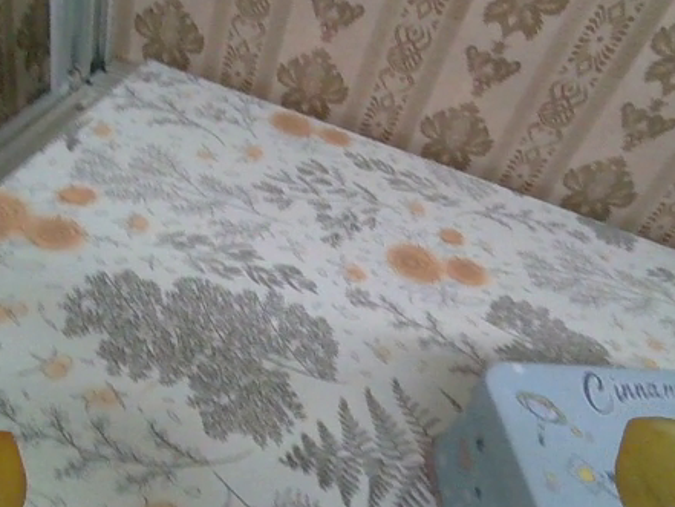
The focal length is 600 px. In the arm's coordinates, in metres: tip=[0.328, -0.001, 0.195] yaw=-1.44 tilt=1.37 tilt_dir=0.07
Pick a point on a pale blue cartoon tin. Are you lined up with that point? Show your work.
Pale blue cartoon tin: pixel (524, 464)
Where the gripper would land if lowered straight down: below the image
Gap right in the image ≈ 0.115 m
Gap up in the image ≈ 0.077 m
Image right, in the arm's axes = (cos(yaw), sin(yaw)) = (cos(-1.44), sin(-1.44)) = (0.130, -0.991)
Image up, in the arm's axes = (-sin(yaw), cos(yaw)) = (0.991, 0.130)
Move = gap right × image right + gap up × image up = 0.115 × (0.130, -0.991) + 0.077 × (0.991, 0.130) = (0.091, -0.104) m
Target = tip + move = (0.328, -0.001) + (0.091, -0.104) = (0.419, -0.105) m
Length of the move = √(0.091² + (-0.104)²) = 0.138 m
Lined up (within 0.02 m)? 0.138 ≥ 0.02, so no
